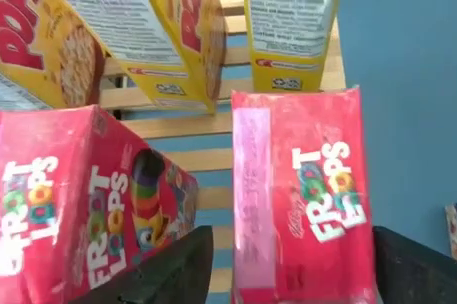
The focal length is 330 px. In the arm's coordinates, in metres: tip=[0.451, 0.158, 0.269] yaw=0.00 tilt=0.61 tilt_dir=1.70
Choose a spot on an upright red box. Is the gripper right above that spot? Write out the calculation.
Upright red box: pixel (305, 211)
Spot straight below the gripper: (292, 239)
Error right in the picture ≈ 0.004 m
Error up in the picture ≈ 0.007 m
Picture right, in the arm's axes = (cos(yaw), sin(yaw)) = (cos(0.00), sin(0.00)) = (1.000, 0.000)
Picture up, in the arm's axes = (-sin(yaw), cos(yaw)) = (0.000, 1.000)
Move = error right × picture right + error up × picture up = 0.004 × (1.000, 0.000) + 0.007 × (0.000, 1.000) = (0.004, 0.007) m
Target = tip + move = (0.451, 0.158) + (0.004, 0.007) = (0.455, 0.165) m
Distance to move = √(0.004² + 0.007²) = 0.008 m
Lined up (within 0.02 m)? 0.008 < 0.02, so yes
